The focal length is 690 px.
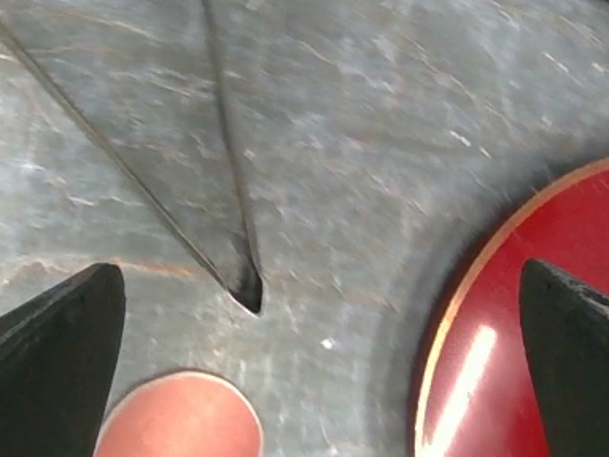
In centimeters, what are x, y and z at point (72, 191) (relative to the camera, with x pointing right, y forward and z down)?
(-10.4, 31.2, -1.7)

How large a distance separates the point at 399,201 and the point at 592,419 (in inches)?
10.30

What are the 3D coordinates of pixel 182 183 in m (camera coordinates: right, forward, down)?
(-0.058, 0.327, -0.021)

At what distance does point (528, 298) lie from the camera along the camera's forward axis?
14.0cm

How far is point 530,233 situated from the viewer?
39.0cm

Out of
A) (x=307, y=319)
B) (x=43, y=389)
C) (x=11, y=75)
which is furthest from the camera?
(x=307, y=319)

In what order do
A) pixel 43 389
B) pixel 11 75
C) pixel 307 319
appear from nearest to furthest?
pixel 43 389 → pixel 11 75 → pixel 307 319

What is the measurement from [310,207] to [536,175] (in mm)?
138

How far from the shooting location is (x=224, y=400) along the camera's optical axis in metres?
0.346

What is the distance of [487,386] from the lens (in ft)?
1.291

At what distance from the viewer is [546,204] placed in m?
0.390

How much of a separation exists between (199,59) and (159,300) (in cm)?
11.5

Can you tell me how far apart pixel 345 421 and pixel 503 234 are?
0.129m

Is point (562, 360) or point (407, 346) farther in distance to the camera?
point (407, 346)

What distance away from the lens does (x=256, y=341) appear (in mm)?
349

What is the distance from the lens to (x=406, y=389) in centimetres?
38.0

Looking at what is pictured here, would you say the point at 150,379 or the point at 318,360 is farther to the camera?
the point at 318,360

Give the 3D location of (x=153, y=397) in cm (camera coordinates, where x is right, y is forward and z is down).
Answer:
(-7.2, 33.5, 8.0)

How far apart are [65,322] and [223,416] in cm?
24.3

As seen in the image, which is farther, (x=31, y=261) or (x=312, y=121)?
(x=312, y=121)

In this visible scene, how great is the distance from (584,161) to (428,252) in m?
0.115

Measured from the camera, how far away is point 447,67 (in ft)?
1.195

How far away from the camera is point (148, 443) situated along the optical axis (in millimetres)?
337
